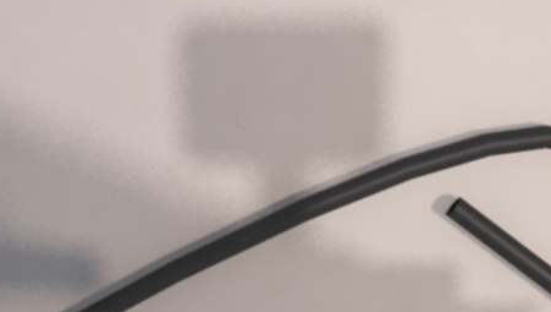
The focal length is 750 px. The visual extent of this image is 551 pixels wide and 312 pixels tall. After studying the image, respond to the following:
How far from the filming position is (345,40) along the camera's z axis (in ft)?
0.69

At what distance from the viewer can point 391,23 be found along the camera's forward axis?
209 mm

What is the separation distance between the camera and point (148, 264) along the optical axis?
22.1 cm

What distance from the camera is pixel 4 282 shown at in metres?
0.23

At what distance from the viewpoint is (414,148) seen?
0.21m

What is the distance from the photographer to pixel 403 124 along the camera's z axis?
212 millimetres

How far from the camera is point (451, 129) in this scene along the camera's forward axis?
0.21 metres

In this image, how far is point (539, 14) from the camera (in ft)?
0.68

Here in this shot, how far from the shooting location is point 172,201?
0.22m
